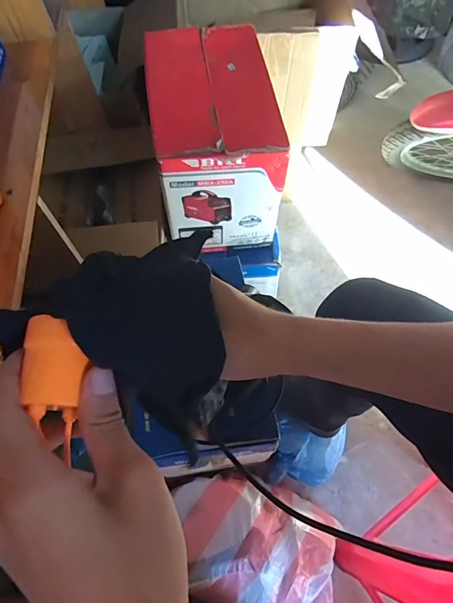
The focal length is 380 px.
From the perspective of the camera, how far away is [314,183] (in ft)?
4.53

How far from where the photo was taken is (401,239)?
1.29 meters

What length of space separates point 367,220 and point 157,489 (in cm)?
131.9

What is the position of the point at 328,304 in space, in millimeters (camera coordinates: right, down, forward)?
(119, 4, 442)

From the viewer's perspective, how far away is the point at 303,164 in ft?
4.53

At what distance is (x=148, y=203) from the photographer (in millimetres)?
878

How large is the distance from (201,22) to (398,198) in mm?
930

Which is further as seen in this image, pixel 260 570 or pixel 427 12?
pixel 427 12

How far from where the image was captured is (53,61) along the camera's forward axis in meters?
0.64

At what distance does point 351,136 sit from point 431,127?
528mm

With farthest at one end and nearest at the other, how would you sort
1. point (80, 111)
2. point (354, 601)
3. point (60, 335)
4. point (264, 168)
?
point (80, 111), point (354, 601), point (264, 168), point (60, 335)

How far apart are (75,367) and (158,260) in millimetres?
85

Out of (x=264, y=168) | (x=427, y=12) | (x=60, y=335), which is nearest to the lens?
(x=60, y=335)

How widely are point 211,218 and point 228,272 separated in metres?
0.18

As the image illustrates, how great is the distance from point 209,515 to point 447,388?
543 millimetres

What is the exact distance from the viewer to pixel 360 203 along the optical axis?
134.0cm

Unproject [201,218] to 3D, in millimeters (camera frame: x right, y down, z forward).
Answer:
(-51, -168, 775)

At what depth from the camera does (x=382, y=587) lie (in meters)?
0.66

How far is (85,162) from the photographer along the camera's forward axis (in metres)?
0.95

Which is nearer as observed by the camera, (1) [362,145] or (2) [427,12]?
(1) [362,145]

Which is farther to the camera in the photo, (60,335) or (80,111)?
(80,111)

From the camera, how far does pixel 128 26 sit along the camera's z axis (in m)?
1.23

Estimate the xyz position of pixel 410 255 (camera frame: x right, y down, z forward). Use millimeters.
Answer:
(625, -156, 1294)
